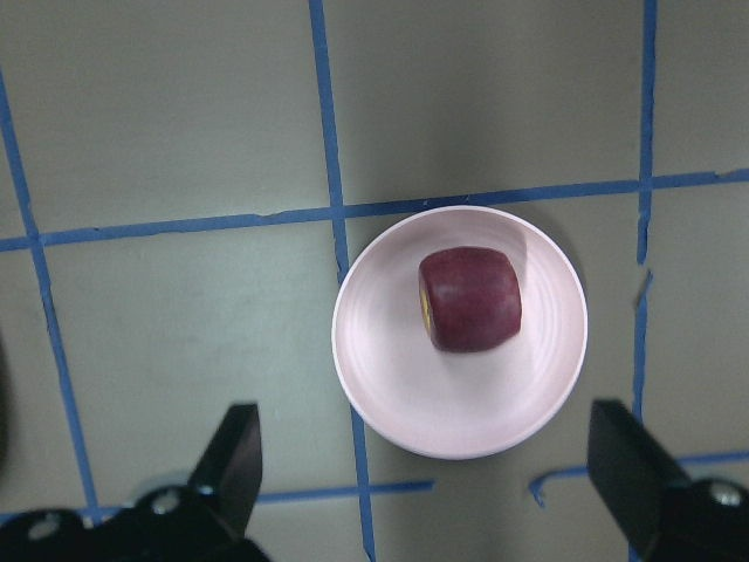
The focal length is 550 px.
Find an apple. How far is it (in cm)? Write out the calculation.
Location: (469, 289)
Endpoints: (463, 246), (477, 350)
Apparent size = √((477 − 463)² + (350 − 246)²) = 105 px
True size ≈ 7.4 cm
Depth = focal length × true size / apparent size = 550 × 7.4 / 105 = 38.8 cm
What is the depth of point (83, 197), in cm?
42.3
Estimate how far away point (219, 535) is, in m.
0.084
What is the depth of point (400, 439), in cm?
44.8
